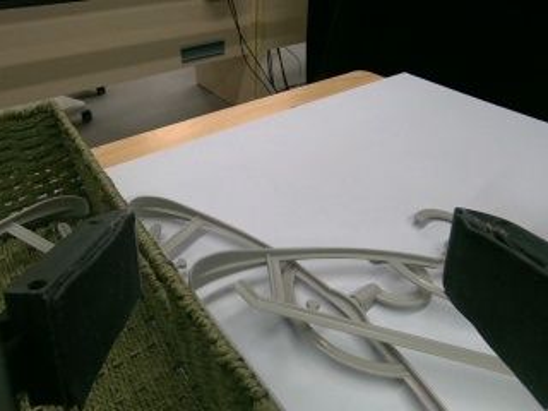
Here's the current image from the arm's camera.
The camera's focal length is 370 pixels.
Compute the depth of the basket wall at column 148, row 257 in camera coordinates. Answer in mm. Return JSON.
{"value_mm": 179}

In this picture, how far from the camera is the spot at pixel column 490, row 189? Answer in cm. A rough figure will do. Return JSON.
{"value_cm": 44}

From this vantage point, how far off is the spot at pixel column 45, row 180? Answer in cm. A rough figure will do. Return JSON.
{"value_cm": 33}

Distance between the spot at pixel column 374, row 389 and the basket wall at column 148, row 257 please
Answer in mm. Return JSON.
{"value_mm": 174}

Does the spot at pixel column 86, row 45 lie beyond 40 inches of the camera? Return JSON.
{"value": true}

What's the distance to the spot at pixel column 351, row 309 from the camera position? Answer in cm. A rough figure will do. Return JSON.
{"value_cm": 29}

